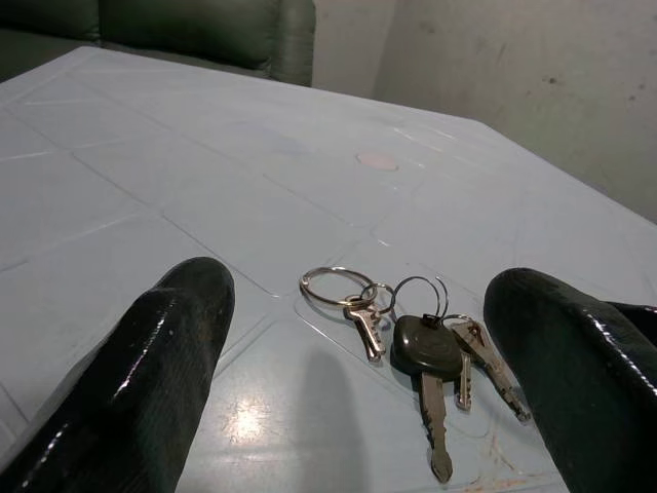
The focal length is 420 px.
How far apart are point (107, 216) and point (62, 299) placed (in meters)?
0.08

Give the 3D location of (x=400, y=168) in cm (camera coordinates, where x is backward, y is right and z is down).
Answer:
(-46.5, 7.4, -8.1)

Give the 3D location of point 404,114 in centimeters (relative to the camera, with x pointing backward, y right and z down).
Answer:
(-76.3, 12.9, -23.2)

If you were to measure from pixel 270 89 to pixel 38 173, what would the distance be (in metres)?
0.46

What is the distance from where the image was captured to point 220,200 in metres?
0.29

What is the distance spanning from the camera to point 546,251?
35.5 cm

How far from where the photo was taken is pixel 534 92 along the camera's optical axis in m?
0.99

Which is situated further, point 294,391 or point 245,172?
point 245,172

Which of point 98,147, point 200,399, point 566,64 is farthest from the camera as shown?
point 566,64

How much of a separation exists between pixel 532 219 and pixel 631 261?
0.305 feet

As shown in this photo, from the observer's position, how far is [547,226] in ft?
1.35

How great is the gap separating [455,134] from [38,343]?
70.0 cm

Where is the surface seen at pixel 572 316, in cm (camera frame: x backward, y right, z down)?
(-7.3, 4.2, 1.3)

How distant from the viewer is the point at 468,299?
256 mm

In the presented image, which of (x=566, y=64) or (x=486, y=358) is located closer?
(x=486, y=358)

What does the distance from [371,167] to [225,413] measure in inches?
13.09

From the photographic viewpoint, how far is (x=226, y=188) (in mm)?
315

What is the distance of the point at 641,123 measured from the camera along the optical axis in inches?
31.73

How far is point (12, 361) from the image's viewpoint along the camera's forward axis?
147 millimetres

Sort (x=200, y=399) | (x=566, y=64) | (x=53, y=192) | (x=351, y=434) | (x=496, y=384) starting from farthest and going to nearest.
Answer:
(x=566, y=64), (x=53, y=192), (x=496, y=384), (x=351, y=434), (x=200, y=399)

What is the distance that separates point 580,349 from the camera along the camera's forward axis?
0.07 m

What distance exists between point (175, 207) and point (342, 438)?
18.5 centimetres

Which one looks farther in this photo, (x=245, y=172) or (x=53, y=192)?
(x=245, y=172)
